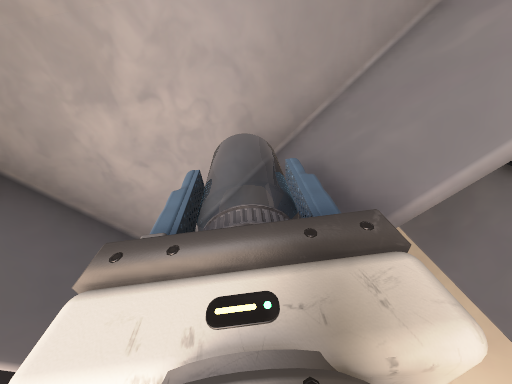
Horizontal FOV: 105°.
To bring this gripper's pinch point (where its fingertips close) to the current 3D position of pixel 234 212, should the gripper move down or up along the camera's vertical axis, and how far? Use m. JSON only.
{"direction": "down", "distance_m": 0.025}

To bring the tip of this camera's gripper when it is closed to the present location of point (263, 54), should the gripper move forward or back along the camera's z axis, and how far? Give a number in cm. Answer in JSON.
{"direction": "forward", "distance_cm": 3.8}

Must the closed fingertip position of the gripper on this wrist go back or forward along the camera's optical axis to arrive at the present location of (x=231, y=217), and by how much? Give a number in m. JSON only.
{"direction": "back", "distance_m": 0.065}

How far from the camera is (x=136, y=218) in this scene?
0.995 ft

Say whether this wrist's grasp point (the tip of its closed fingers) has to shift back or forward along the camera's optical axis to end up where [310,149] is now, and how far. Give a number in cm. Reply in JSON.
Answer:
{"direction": "forward", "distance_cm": 3.9}

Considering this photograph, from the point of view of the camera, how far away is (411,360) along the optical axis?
0.136ft

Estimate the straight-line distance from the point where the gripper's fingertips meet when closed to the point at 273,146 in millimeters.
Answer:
108

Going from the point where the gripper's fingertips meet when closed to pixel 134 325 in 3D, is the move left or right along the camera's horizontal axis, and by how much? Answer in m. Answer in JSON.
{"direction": "left", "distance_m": 0.021}

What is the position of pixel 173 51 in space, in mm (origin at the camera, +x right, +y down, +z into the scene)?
(-82, -139, 194)

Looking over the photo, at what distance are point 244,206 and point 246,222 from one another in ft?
0.043

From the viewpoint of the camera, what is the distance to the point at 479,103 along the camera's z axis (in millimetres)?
104

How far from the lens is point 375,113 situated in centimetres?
16.1

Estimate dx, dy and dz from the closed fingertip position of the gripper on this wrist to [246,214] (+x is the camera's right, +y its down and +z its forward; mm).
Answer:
(5, 26, -64)

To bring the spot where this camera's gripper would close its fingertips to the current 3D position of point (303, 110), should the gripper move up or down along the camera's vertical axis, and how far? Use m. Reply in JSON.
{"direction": "up", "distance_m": 0.083}

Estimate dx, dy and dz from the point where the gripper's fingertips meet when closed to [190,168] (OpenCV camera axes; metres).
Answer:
(-0.079, -0.017, 0.101)

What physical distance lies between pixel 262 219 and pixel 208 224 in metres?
0.033

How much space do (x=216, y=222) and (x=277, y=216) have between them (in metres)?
0.032

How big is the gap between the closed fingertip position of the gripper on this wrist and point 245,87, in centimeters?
11.4

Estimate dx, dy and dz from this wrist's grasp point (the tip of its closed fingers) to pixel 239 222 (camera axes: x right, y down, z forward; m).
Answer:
(0.002, 0.029, -0.068)

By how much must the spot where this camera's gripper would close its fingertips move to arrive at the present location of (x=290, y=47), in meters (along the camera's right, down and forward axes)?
(0.045, -0.133, 0.037)
